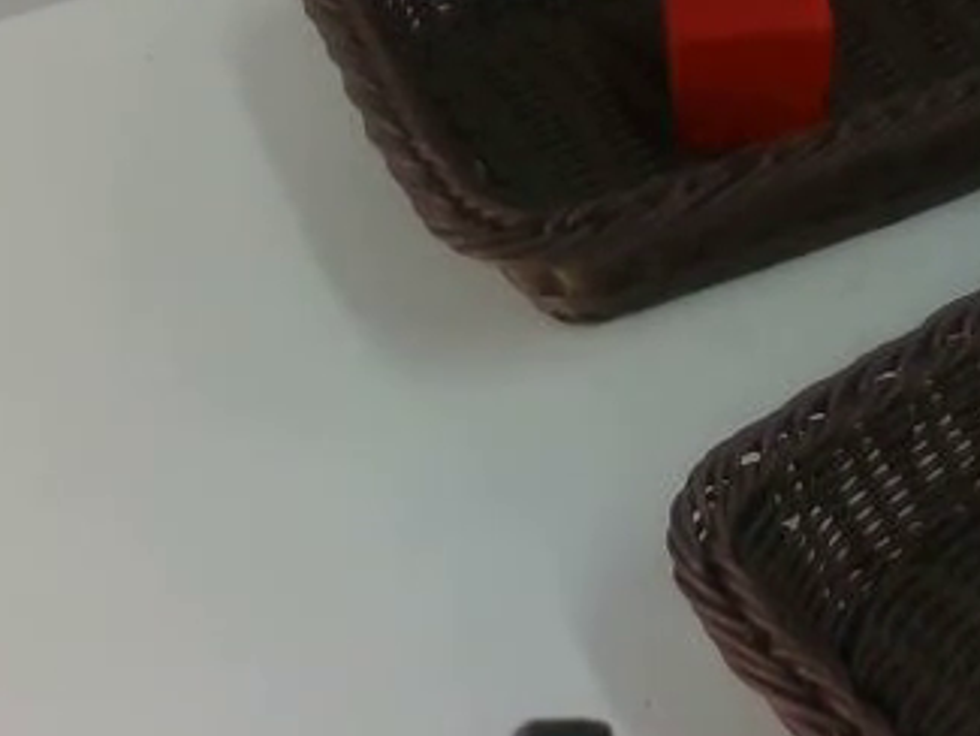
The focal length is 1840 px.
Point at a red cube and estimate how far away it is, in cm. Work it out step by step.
Location: (746, 1)
Edges: (670, 43), (829, 29)
Size in pixels = √((829 - 670)² + (43 - 29)²) = 160 px
Real size ≈ 4.9 cm
Distance = focal length × real size / size in pixels = 1840 × 4.9 / 160 = 56.4 cm
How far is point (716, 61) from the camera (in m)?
0.569
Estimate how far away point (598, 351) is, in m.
0.571
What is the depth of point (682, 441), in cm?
54.7
